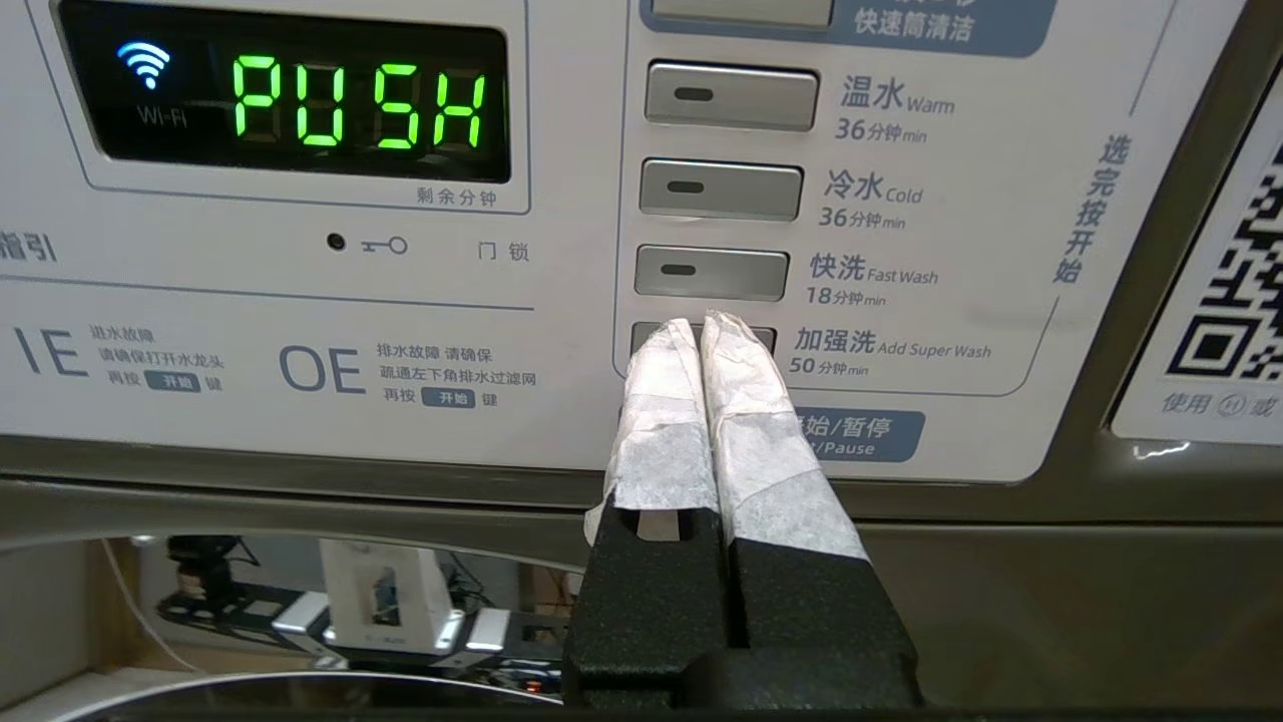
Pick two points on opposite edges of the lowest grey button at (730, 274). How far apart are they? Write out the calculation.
Real size ≈ 3.0 cm
Opposite edges: (636, 269), (786, 277)
Size in pixels = √((786 − 636)² + (277 − 269)²) = 150 px
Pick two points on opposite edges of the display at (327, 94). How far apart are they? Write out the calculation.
Real size ≈ 7.4 cm
Opposite edges: (76, 77), (506, 107)
Size in pixels = √((506 − 76)² + (107 − 77)²) = 431 px
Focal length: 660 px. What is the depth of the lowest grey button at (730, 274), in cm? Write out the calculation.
Distance from the camera = focal length × real size ÷ size in pixels = 660 × 3.0 ÷ 150 = 13.2 cm
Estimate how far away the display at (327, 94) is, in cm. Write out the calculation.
Distance from the camera = focal length × real size ÷ size in pixels = 660 × 7.4 ÷ 431 = 11.3 cm
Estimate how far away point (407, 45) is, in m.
0.111
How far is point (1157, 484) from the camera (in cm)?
16.7
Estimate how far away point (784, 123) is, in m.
0.117
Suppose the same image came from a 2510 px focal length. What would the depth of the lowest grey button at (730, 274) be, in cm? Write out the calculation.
Distance from the camera = focal length × real size ÷ size in pixels = 2510 × 3.0 ÷ 150 = 50.2 cm
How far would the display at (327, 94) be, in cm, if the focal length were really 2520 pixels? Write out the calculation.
Distance from the camera = focal length × real size ÷ size in pixels = 2520 × 7.4 ÷ 431 = 43.3 cm
